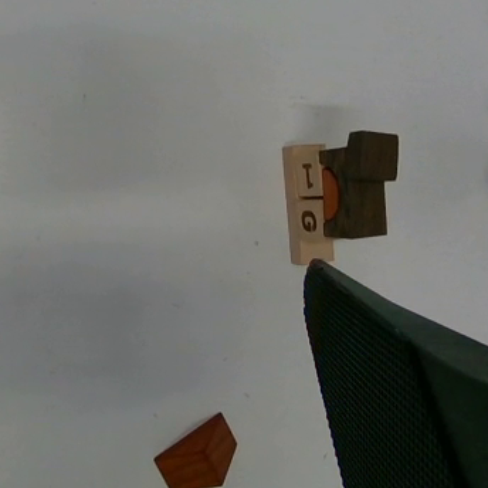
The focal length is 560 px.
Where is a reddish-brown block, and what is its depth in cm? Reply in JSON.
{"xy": [197, 461], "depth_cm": 37.1}
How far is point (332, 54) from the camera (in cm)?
43.9
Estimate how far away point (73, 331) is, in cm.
36.7
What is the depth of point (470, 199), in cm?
48.5
